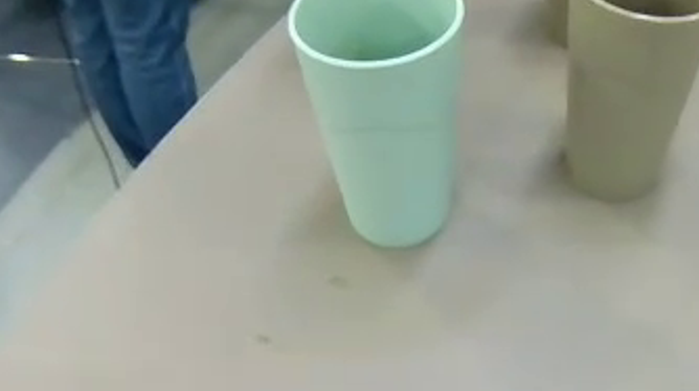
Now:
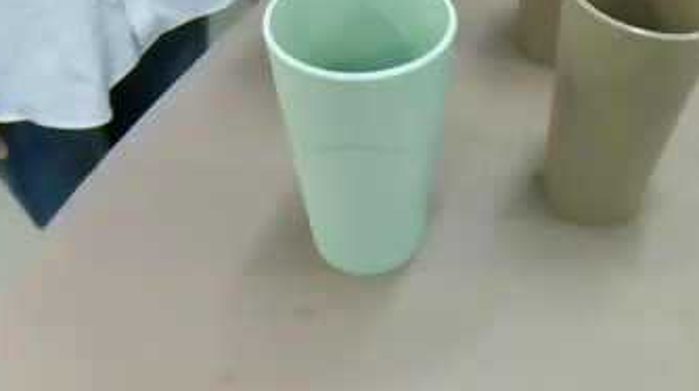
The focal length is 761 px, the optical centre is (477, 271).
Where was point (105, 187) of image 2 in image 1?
[159, 170]
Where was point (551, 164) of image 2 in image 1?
[570, 141]
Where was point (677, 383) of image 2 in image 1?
[686, 350]
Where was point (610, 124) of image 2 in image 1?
[618, 103]
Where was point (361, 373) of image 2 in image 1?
[387, 337]
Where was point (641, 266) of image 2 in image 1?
[657, 239]
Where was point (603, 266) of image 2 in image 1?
[621, 239]
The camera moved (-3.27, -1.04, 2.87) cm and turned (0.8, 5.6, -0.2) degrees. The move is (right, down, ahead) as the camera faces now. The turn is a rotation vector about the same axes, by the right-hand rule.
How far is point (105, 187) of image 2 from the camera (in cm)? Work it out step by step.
In image 1: (159, 170)
Lens distortion: too large to triangulate
Depth ≈ 46.5 cm
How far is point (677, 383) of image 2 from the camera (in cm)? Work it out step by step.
In image 1: (686, 350)
Lens distortion: small
With the camera's turn undone = (686, 350) rotated by (-0.8, -5.6, 0.2) degrees = (608, 360)
Shift in x = 608 - 677 = -69 px
Pixels from centre = 608 - 477 = 131 px
Depth = (focal length * move right - pixels from centre * move ahead) / shift = (761 * (-3.27) - 131 * 2.87) / (-69) = (-2488.47 - 375.97) / (-69) = -2864.44 / (-69) = 41.5 cm
